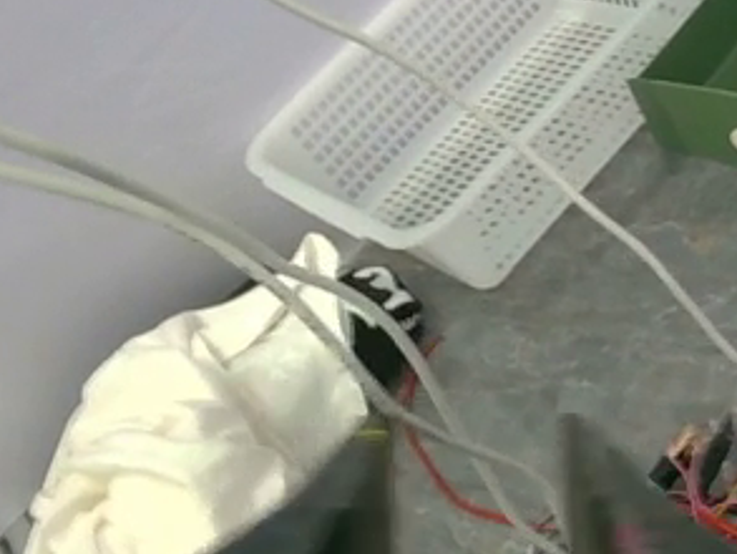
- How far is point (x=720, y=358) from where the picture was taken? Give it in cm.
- 56.3 centimetres
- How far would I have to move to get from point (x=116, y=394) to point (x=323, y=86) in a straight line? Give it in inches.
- 11.8 inches
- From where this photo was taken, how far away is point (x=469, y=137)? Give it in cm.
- 83.4 centimetres
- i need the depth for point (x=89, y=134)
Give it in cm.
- 75.1 centimetres
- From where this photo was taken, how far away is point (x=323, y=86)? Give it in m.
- 0.818 metres
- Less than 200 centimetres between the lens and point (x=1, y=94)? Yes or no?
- yes
